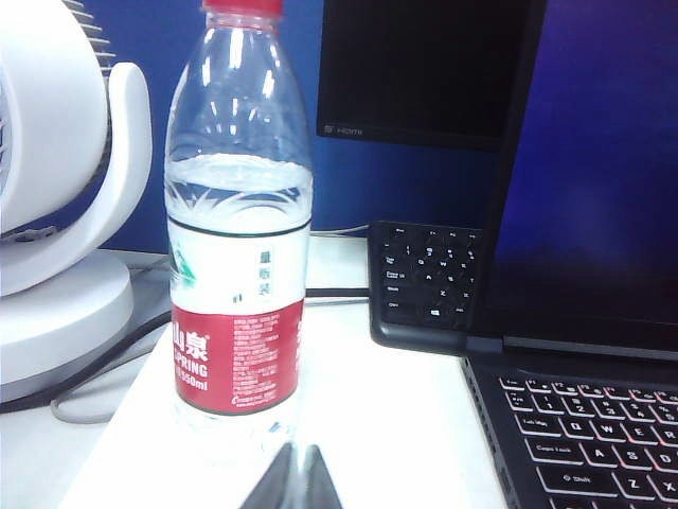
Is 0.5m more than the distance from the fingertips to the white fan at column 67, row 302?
yep
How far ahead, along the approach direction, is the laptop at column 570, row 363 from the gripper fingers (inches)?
Approx. 7.4in.
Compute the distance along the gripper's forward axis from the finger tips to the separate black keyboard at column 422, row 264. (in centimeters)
The separate black keyboard at column 422, row 264 is 29.1cm ahead.
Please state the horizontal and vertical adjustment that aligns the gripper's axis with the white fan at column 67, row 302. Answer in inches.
It's 8.2in to the left and 5.2in down in the gripper's frame.
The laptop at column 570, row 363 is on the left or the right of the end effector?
From what I can see, right.
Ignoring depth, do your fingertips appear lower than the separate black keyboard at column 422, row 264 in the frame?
Yep.
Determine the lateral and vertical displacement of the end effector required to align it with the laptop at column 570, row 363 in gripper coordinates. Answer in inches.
In the gripper's frame, pointing the fingers straight at the laptop at column 570, row 363 calls for a shift of 6.2in to the right and 5.6in down.
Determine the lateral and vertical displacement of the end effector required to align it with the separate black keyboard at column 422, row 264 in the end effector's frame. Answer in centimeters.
Shift 7.0cm to the right and 12.6cm down.
